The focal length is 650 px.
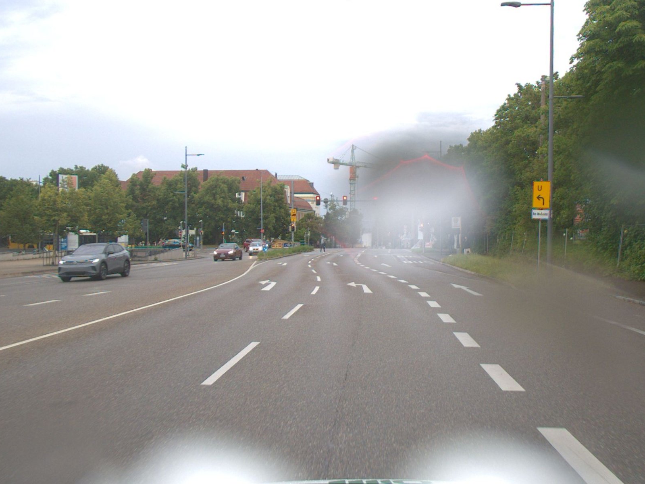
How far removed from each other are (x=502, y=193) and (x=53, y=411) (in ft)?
158

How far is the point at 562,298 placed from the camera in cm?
1825

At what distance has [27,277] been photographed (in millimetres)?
33580

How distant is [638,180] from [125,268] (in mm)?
23113

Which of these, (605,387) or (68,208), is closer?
(605,387)

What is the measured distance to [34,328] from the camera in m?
11.6

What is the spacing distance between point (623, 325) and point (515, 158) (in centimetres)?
3752

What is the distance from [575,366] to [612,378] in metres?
0.79

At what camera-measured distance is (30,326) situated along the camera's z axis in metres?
12.0

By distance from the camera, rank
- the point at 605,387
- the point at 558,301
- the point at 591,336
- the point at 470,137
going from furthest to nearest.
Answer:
the point at 470,137, the point at 558,301, the point at 591,336, the point at 605,387

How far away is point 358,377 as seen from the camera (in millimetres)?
7582

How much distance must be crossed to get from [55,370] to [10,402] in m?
1.64

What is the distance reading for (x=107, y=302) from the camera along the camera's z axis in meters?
16.5

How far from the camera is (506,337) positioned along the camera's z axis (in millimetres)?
11041

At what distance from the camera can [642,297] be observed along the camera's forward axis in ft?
55.8

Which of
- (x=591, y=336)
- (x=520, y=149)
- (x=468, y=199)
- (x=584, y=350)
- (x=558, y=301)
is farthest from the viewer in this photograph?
(x=468, y=199)

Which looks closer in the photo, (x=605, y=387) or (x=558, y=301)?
(x=605, y=387)

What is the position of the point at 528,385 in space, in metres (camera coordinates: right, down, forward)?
(2.33, 1.54, 7.28)

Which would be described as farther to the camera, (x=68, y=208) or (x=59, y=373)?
(x=68, y=208)

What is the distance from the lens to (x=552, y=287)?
69.0 ft

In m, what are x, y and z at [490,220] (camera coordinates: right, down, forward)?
(13.56, -1.67, 52.12)

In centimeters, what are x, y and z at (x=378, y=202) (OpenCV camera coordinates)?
(646, -433, 7425)

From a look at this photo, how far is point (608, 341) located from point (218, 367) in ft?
21.3
